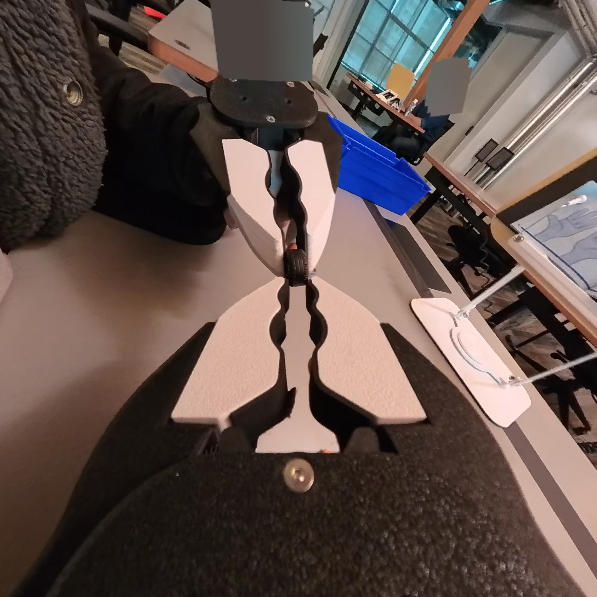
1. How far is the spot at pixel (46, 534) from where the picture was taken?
roughly 13.2 centimeters
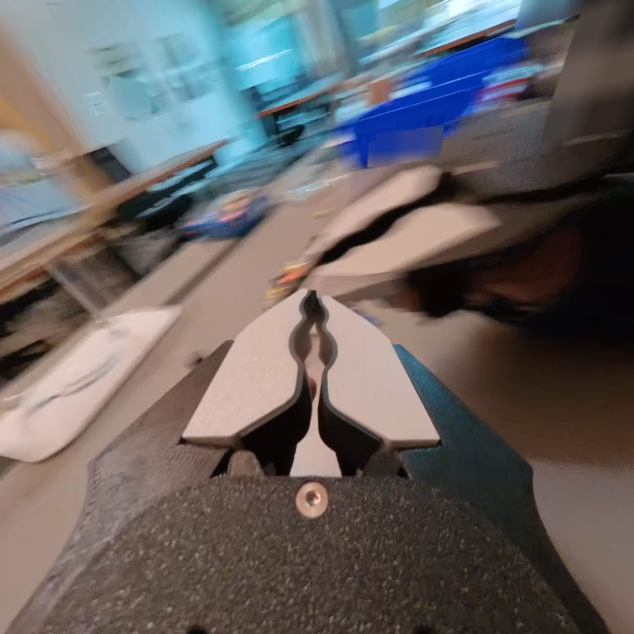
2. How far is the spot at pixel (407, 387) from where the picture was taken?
roughly 7.7 centimeters
